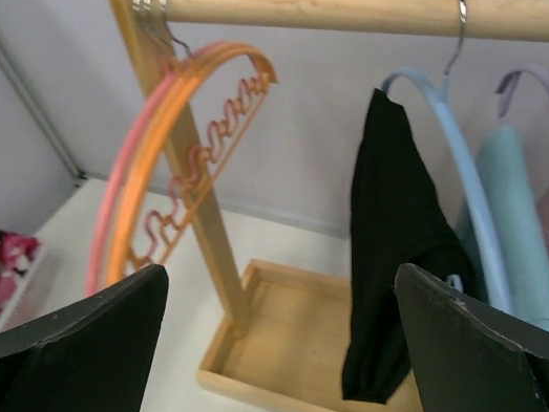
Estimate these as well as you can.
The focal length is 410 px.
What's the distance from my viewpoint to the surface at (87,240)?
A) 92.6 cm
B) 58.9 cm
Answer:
A
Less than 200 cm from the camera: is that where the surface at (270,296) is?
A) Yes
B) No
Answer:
A
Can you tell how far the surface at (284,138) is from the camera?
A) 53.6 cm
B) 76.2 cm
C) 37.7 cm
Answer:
B
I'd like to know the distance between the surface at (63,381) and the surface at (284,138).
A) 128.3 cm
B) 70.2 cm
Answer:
B
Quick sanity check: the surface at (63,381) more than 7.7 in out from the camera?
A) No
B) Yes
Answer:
A
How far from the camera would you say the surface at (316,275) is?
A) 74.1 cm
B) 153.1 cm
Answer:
A
